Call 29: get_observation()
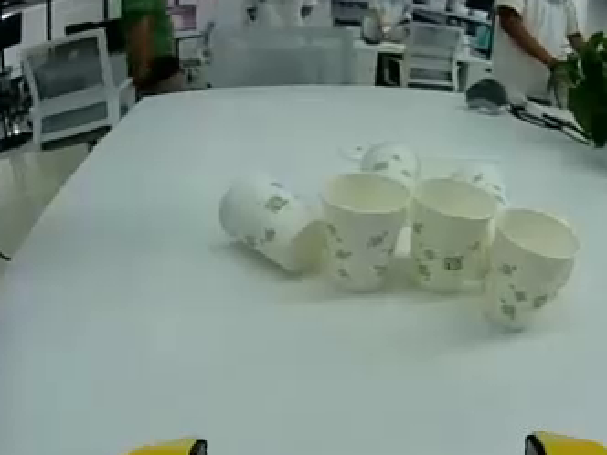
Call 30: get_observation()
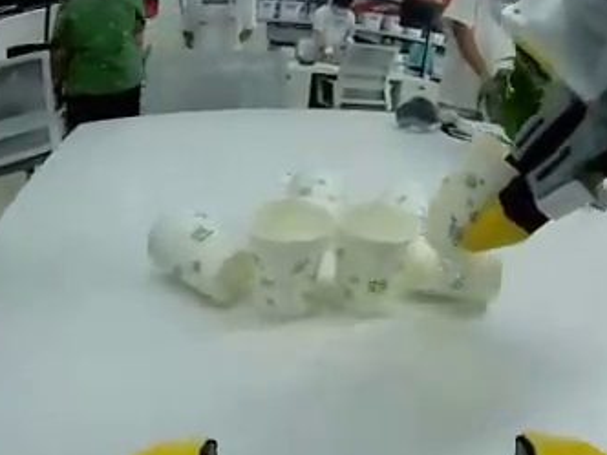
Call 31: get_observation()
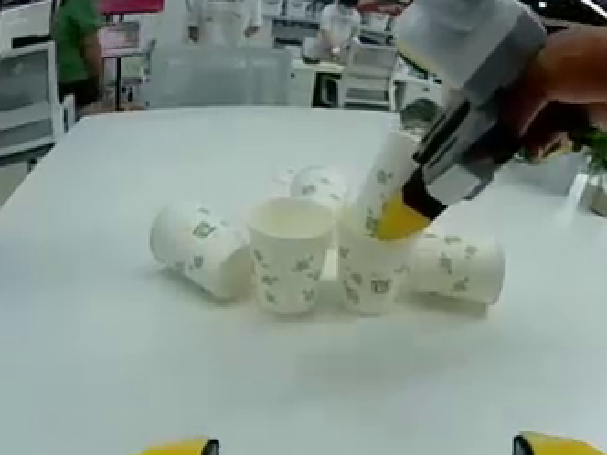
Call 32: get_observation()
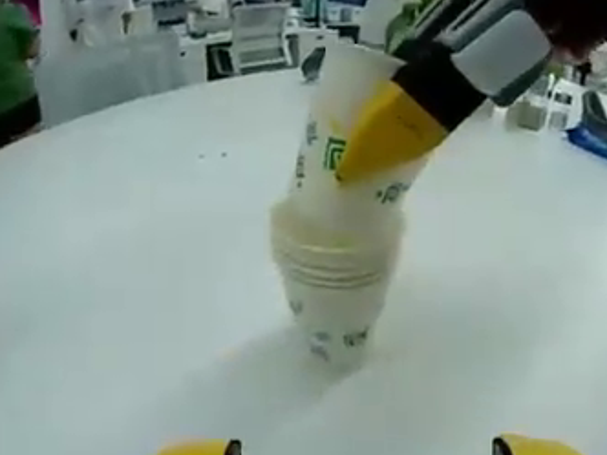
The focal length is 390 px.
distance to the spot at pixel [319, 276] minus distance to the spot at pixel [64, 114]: -0.693m
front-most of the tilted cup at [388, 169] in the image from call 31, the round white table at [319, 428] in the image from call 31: the round white table
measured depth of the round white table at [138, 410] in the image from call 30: 0.237m
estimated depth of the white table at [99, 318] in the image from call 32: 0.300m
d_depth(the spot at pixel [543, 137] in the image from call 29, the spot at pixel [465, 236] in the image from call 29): 0.536m
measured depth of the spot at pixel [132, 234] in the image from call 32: 0.407m
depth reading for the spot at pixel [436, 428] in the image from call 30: 0.232m
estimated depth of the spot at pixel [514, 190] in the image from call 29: 0.521m
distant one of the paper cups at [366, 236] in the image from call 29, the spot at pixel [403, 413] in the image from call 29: the paper cups at [366, 236] in the image from call 29
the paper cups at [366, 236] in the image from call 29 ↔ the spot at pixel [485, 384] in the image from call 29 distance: 0.143m
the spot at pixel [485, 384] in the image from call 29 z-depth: 0.238m
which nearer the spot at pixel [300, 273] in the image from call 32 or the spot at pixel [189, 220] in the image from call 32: the spot at pixel [300, 273] in the image from call 32
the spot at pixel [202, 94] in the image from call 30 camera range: 1.091m
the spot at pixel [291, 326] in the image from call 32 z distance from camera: 0.288m
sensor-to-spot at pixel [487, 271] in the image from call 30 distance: 0.328m
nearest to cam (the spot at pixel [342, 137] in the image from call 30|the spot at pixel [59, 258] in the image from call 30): the spot at pixel [59, 258] in the image from call 30
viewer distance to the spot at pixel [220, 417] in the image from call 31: 0.236m
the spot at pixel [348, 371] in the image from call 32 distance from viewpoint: 0.249m
